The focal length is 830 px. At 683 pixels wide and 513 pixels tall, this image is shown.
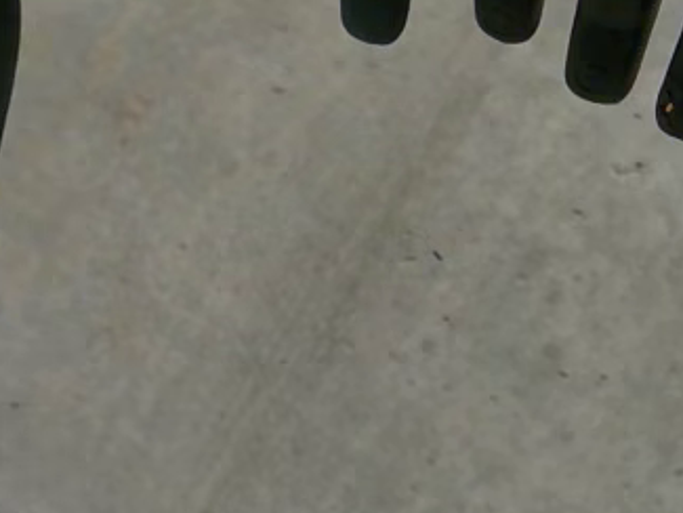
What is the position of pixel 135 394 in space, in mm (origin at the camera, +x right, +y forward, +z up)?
(-193, 773, -130)

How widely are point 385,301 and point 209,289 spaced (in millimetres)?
167

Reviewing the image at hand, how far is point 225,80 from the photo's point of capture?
0.802m

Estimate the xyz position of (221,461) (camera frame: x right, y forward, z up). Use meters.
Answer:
(-0.109, 0.744, -0.187)

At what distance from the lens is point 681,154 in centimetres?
69.7

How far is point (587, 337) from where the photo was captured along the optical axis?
27.13 inches

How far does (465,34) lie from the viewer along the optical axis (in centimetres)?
75.6

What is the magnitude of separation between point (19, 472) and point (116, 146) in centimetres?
33.0

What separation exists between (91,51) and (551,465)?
0.590m

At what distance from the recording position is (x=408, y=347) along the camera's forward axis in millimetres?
722

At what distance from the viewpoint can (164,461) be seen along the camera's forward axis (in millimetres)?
756

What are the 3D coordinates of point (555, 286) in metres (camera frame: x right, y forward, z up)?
(0.182, 0.702, -0.026)

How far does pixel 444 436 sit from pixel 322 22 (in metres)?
0.396

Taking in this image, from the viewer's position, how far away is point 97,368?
2.577ft

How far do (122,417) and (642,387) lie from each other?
466 mm

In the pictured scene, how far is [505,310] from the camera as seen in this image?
708mm

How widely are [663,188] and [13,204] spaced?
2.010 feet

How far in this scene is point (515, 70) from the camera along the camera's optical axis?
741 mm
